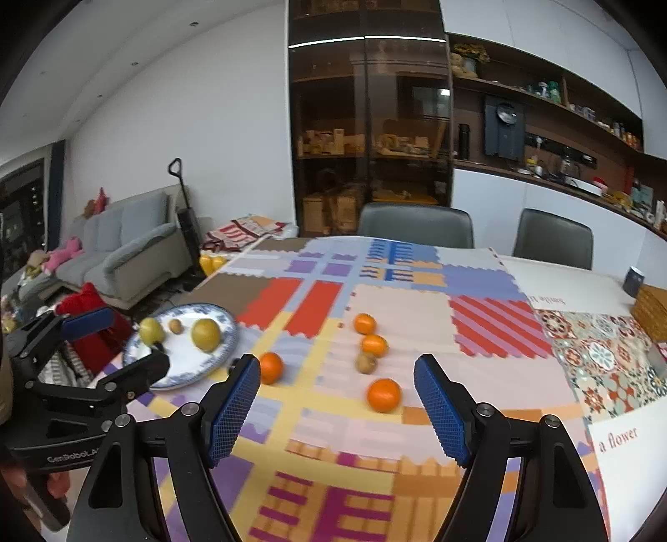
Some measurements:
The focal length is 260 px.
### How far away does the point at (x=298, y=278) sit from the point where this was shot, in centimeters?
56 cm.

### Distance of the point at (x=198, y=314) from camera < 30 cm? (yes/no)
No.

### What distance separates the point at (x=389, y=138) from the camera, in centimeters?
122 cm.

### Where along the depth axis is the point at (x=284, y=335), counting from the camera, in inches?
16 in.

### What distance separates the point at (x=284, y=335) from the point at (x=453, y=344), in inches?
10 in.

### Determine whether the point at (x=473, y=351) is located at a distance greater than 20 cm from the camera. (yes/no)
Yes.

